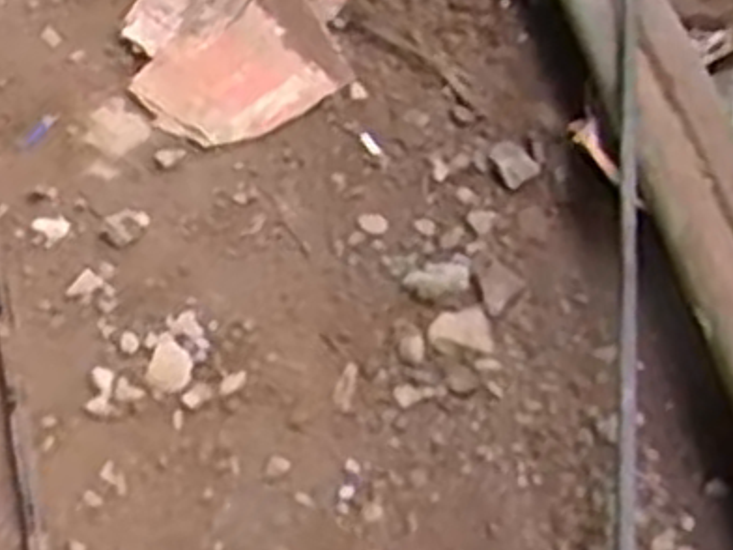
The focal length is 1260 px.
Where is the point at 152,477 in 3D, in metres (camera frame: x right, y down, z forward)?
(-0.145, 0.138, 0.881)

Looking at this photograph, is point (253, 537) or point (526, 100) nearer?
point (253, 537)

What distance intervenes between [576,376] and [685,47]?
1.283ft

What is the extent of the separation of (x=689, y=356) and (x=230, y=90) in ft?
1.682

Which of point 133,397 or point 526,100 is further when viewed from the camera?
point 526,100

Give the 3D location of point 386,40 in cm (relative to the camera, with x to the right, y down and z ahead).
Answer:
(2.0, -23.8, 127.7)

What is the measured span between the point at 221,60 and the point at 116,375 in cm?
39.6

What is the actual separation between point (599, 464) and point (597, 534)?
2.41 inches

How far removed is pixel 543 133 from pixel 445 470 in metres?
0.378

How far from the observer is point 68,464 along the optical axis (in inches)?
35.03

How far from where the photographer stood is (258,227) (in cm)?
105.7

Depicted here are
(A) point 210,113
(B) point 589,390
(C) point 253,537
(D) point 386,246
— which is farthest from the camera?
(A) point 210,113

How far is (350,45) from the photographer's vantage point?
1261 mm

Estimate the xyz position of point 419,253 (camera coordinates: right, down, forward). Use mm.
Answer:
(44, -18, 1033)

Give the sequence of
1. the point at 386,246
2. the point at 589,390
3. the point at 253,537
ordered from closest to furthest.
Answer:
the point at 253,537, the point at 589,390, the point at 386,246

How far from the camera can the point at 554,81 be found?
4.000ft

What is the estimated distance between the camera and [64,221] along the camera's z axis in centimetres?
105.8

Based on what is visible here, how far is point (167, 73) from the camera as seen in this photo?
1211 mm

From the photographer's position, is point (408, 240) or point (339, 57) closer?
point (408, 240)

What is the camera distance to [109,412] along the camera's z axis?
922 mm

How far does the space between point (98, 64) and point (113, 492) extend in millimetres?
501

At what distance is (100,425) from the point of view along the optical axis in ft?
3.002

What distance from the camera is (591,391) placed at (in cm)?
92.3
